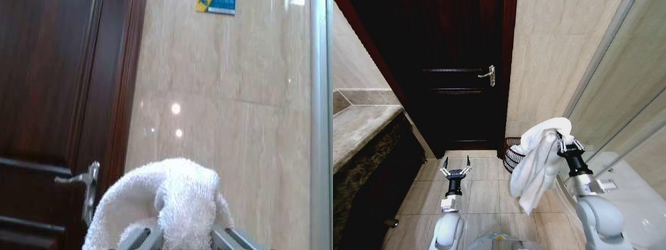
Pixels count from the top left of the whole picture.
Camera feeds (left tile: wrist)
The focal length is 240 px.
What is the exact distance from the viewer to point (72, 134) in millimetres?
816

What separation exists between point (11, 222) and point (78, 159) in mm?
255

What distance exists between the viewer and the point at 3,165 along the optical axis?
806mm

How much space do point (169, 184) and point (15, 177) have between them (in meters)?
0.786

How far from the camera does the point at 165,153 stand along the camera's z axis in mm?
686

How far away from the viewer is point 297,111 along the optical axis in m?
0.695

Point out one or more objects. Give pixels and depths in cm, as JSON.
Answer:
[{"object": "towel", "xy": [169, 192], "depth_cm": 18.5}]

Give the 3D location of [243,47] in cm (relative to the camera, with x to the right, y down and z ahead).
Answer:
(23.8, -17.9, 74.8)

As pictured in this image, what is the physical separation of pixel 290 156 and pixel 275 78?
0.590 ft

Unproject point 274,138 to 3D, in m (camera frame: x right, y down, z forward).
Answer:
(0.308, 0.030, 0.681)

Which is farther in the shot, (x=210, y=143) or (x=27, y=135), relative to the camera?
(x=27, y=135)

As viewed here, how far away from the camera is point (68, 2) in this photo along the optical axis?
930 mm

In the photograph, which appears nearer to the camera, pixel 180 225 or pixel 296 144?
pixel 180 225

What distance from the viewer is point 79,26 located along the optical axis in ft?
2.970

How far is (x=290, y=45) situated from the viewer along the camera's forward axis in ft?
2.434

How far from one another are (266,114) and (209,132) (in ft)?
0.568

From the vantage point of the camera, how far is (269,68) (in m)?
0.729

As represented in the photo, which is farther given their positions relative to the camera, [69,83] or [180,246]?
[69,83]
